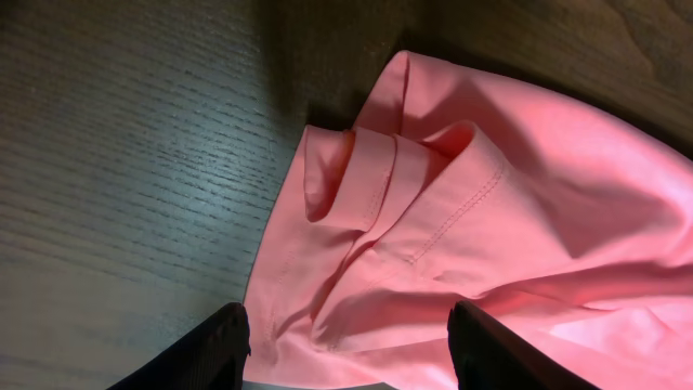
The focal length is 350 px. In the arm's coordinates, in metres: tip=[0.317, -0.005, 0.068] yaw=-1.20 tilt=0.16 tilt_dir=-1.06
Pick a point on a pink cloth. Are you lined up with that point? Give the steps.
Pink cloth: at (489, 196)
Going straight down, the gripper lands at: (326, 221)
Gap right in the picture ~ 0.064 m
Gap up in the picture ~ 0.012 m
Picture right, in the arm's axes = (cos(yaw), sin(yaw)) = (cos(-1.20), sin(-1.20)) = (0.362, -0.932)
Picture up, in the arm's axes = (-sin(yaw), cos(yaw)) = (0.932, 0.362)
Move = gap right * picture right + gap up * picture up = 0.064 * (0.362, -0.932) + 0.012 * (0.932, 0.362) = (0.034, -0.055) m
Target = tip + move = (0.317, -0.005) + (0.034, -0.055) = (0.351, -0.060) m
Distance to move = sqrt(0.034**2 + (-0.055)**2) = 0.065 m
Lined up (within 0.02 m)? 0.065 >= 0.02, so no
